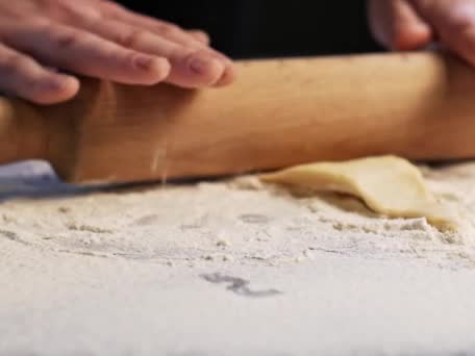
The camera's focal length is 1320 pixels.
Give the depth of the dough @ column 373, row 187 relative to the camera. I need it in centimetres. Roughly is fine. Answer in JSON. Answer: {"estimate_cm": 64}
